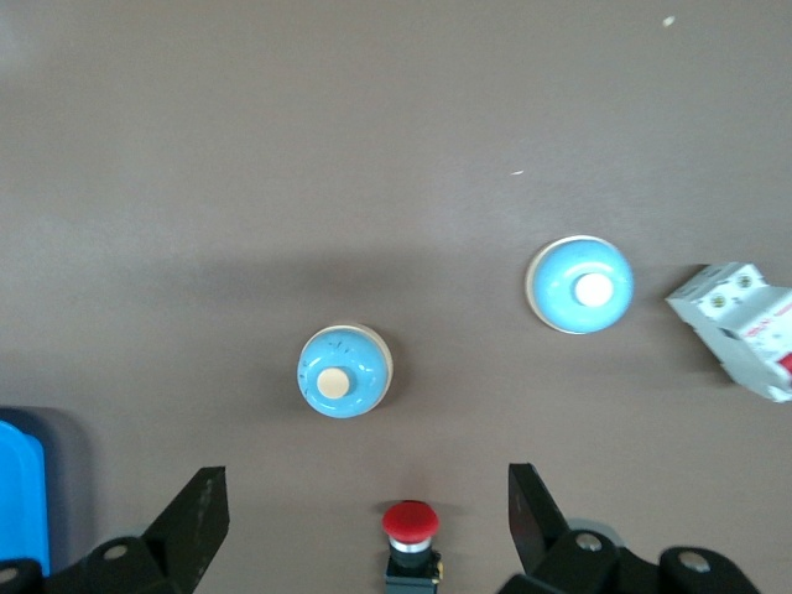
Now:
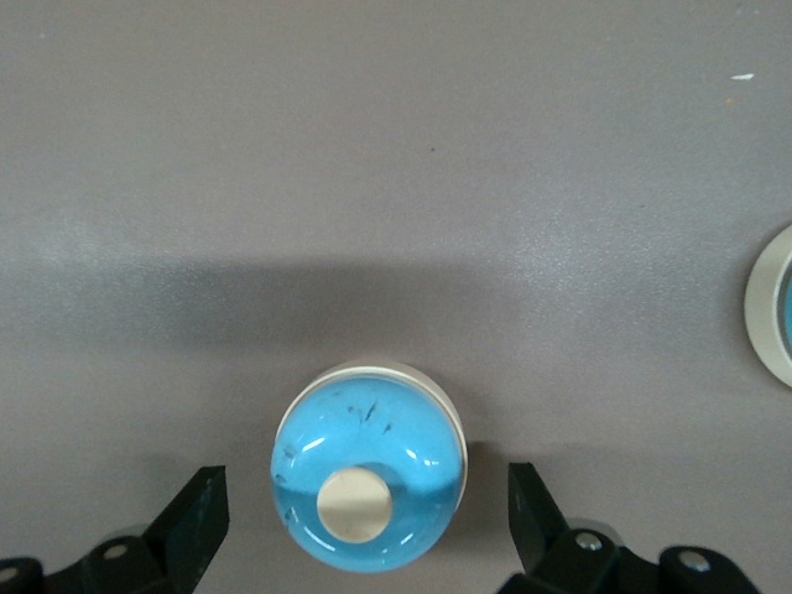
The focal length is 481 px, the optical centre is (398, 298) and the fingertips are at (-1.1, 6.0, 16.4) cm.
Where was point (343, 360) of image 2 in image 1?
[326, 321]
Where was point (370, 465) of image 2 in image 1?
[339, 367]
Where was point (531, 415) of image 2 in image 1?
[423, 346]
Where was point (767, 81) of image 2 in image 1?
[529, 174]
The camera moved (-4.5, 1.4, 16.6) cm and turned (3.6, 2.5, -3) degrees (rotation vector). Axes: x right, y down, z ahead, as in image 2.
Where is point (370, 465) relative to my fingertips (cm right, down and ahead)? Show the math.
In image 1: (339, 367)
Lens distortion: small
Corrected for the turn = (339, 367) rotated by (-3.6, -2.5, 3) degrees = (312, 395)
Parallax in y = 395 - 465 = -70 px
Pixels from centre = 395 - 298 = 97 px
Depth = (focal length * move down - pixels from centre * move ahead) / parallax = (481 * 1.4 - 97 * 16.6) / (-70) = (673.4 - 1610.2) / (-70) = -936.8 / (-70) = 13.4 cm
Right of the camera = (x - centre x) * depth / focal length = (370 - 398) * 13.4 / 481 = -0.8 cm
Down from the camera = (y - centre y) * depth / focal length = (465 - 298) * 13.4 / 481 = 4.7 cm
Offset = (right, down, depth) - fingertips = (-0.8, 4.7, 13.4) - (-1.1, 6.0, 16.4) = (0.3, -1.3, -3.0) cm
Would the fingertips close on that exact spot? maybe
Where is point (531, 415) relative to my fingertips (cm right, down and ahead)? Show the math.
In image 1: (423, 346)
Lens distortion: small
Corrected for the turn = (423, 346) rotated by (-3.6, -2.5, 3) degrees = (399, 377)
Parallax in x = 399 - 531 = -132 px
Pixels from centre = 399 - 398 = 1 px
Depth = (focal length * move right - pixels from centre * move ahead) / parallax = (481 * (-4.5) - 1 * 16.6) / (-132) = (-2164.5 - 16.6) / (-132) = -2181.1 / (-132) = 16.5 cm
Right of the camera = (x - centre x) * depth / focal length = (531 - 398) * 16.5 / 481 = 4.6 cm
Down from the camera = (y - centre y) * depth / focal length = (415 - 298) * 16.5 / 481 = 4.0 cm
Offset = (right, down, depth) - fingertips = (4.6, 4.0, 16.5) - (-1.1, 6.0, 16.4) = (5.7, -2.0, 0.1) cm
Would the fingertips close on that exact spot? no
